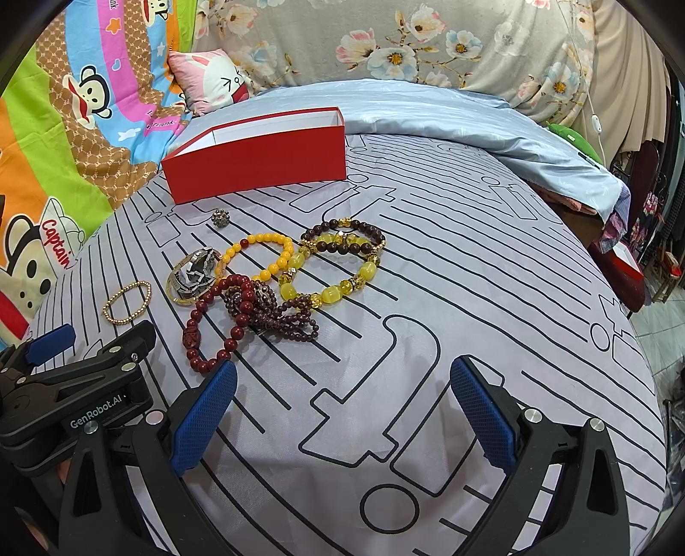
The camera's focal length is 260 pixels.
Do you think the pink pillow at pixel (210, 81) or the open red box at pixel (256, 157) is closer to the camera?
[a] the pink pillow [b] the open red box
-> b
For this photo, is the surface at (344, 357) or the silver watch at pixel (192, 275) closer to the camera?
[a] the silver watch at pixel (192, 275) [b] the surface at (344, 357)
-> b
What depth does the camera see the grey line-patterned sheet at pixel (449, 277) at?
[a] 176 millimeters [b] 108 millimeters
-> a
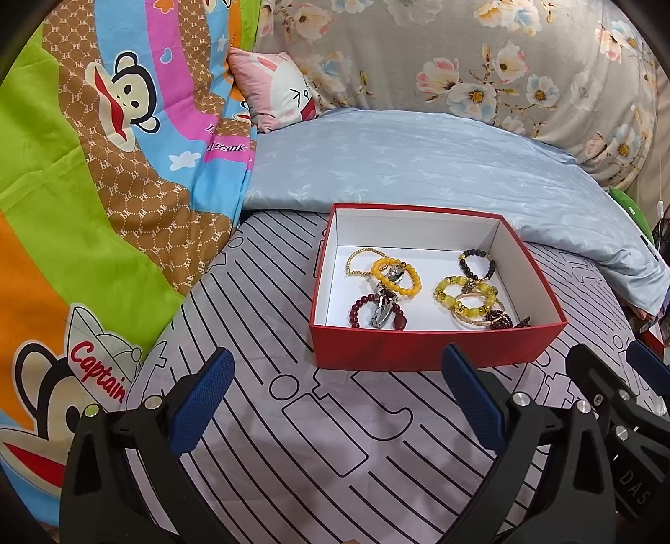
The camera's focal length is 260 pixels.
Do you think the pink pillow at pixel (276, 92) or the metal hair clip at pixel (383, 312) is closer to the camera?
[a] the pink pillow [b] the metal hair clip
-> b
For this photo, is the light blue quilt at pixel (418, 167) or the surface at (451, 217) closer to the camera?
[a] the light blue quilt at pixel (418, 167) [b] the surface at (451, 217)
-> b
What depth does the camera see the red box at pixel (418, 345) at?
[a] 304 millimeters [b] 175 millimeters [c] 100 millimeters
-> b
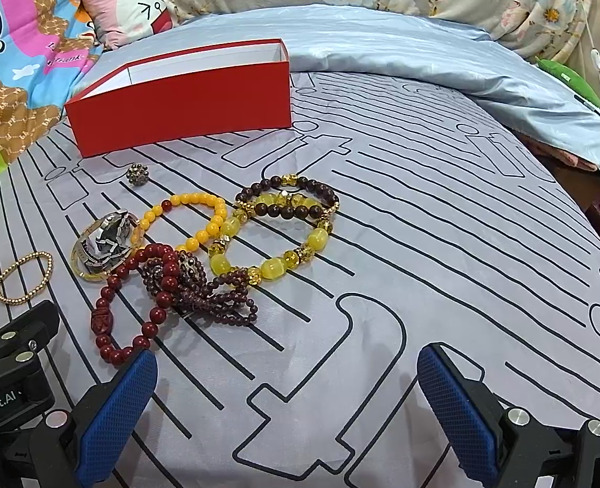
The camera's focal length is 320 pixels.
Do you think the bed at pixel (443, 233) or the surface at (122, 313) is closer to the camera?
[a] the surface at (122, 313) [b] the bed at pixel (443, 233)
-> a
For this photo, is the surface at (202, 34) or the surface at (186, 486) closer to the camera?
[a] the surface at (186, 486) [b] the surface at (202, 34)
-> a
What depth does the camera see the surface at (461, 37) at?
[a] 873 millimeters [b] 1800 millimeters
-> a
